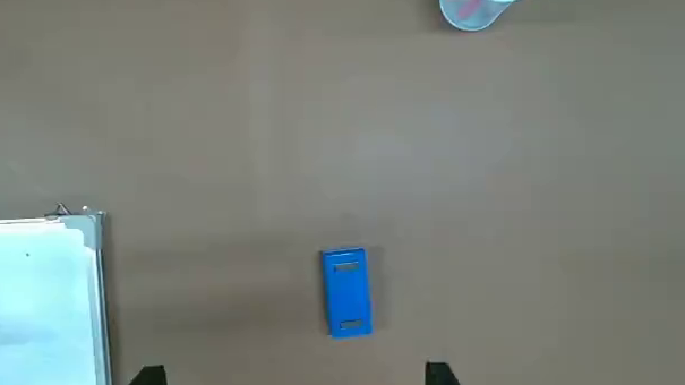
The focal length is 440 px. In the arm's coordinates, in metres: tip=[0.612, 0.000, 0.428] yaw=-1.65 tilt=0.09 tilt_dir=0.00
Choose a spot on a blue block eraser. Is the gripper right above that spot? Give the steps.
Blue block eraser: at (343, 264)
Spot straight below the gripper: (321, 245)
Error right in the picture ~ 0.028 m
Error up in the picture ~ -0.020 m
Picture right, in the arm's axes = (cos(yaw), sin(yaw)) = (cos(-1.65), sin(-1.65)) = (-0.079, -0.997)
Picture up, in the arm's axes = (-sin(yaw), cos(yaw)) = (0.997, -0.079)
Move = error right * picture right + error up * picture up = 0.028 * (-0.079, -0.997) + (-0.020) * (0.997, -0.079) = (-0.022, -0.026) m
Goal = tip + move = (0.612, 0.000) + (-0.022, -0.026) = (0.590, -0.026) m
Distance to move = sqrt((-0.022)**2 + (-0.026)**2) = 0.034 m
Lined up (within 0.02 m)? 0.034 >= 0.02, so no
